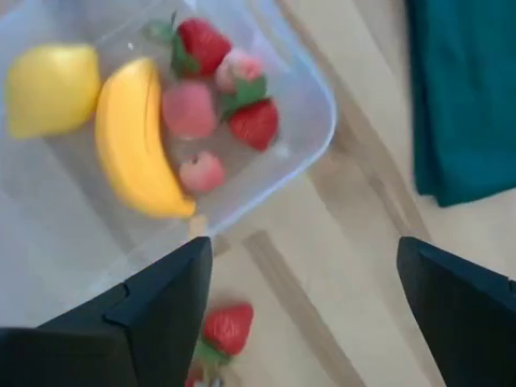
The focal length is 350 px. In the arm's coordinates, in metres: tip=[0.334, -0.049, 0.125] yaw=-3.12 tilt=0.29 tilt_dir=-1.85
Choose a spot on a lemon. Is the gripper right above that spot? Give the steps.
Lemon: pixel (52, 88)
Spot straight below the gripper: (280, 204)
Error right in the image: about -0.124 m
Error up in the image: about 0.068 m
Image right, in the arm's axes = (cos(yaw), sin(yaw)) = (cos(-3.12), sin(-3.12)) = (-1.000, -0.022)
Image up, in the arm's axes = (-sin(yaw), cos(yaw)) = (0.022, -1.000)
Move = error right * image right + error up * image up = -0.124 * (-1.000, -0.022) + 0.068 * (0.022, -1.000) = (0.125, -0.065) m
Goal = tip + move = (0.334, -0.049) + (0.125, -0.065) = (0.459, -0.114) m
Length of the move = sqrt(0.125^2 + (-0.065)^2) = 0.141 m
Lined up (within 0.02 m)? 0.141 >= 0.02, so no
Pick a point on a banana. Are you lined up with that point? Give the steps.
Banana: pixel (138, 135)
Spot straight below the gripper: (280, 204)
Error right in the image: about -0.082 m
Error up in the image: about 0.044 m
Image right, in the arm's axes = (cos(yaw), sin(yaw)) = (cos(-3.12), sin(-3.12)) = (-1.000, -0.022)
Image up, in the arm's axes = (-sin(yaw), cos(yaw)) = (0.022, -1.000)
Move = error right * image right + error up * image up = -0.082 * (-1.000, -0.022) + 0.044 * (0.022, -1.000) = (0.083, -0.042) m
Goal = tip + move = (0.334, -0.049) + (0.083, -0.042) = (0.417, -0.091) m
Length of the move = sqrt(0.083^2 + (-0.042)^2) = 0.093 m
Lined up (within 0.02 m)? 0.093 >= 0.02, so no
